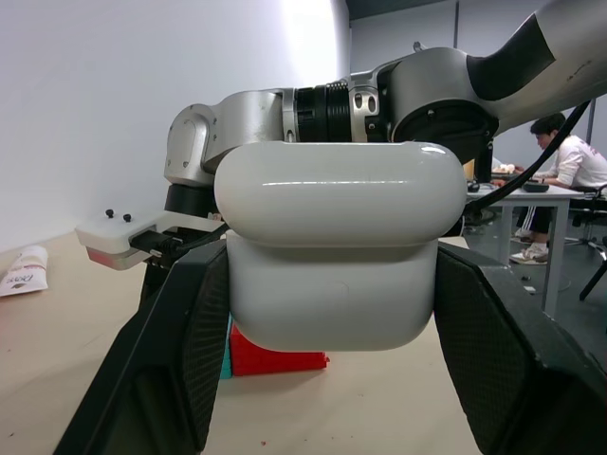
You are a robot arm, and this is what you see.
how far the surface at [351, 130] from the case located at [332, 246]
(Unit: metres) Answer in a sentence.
The vector from the surface at [351, 130] to the case located at [332, 246] has a length of 0.205 metres.

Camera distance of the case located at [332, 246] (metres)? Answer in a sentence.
The case located at [332, 246] has a depth from the camera of 0.083 metres.

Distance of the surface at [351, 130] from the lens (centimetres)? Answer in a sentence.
Relative to the camera, the surface at [351, 130] sits at a depth of 27.2 centimetres.

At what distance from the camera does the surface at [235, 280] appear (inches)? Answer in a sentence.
The z-distance from the camera to the surface at [235, 280] is 3.5 inches.

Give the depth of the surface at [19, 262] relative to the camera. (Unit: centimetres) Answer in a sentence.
Measured from the camera, the surface at [19, 262] is 56.9 centimetres away.

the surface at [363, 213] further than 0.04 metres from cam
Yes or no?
Yes.

